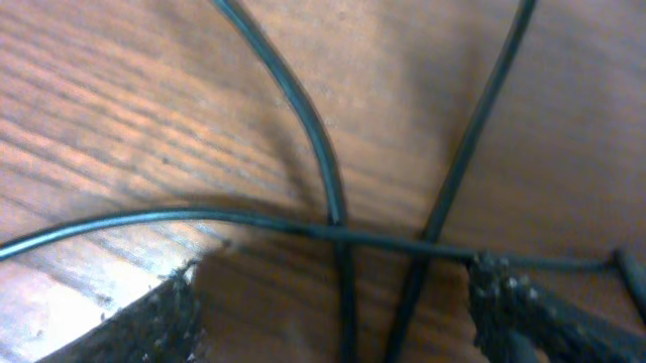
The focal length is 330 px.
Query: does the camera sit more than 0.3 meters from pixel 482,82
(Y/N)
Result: N
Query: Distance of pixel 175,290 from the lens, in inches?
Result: 3.7
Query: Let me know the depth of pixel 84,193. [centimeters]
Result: 10.4
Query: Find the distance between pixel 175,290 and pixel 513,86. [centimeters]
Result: 13.1
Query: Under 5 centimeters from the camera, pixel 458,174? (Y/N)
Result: N
